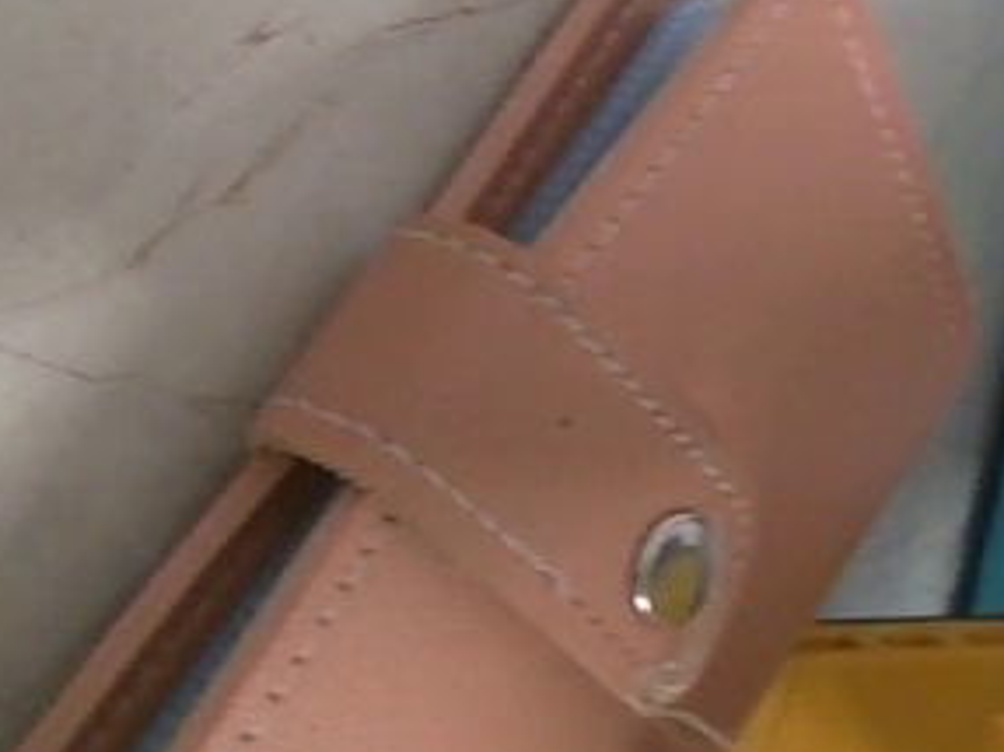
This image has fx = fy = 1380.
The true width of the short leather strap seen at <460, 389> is 2.1 centimeters.
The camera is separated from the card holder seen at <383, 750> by 10.4 centimeters.
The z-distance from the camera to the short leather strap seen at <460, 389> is 10.3 centimeters.
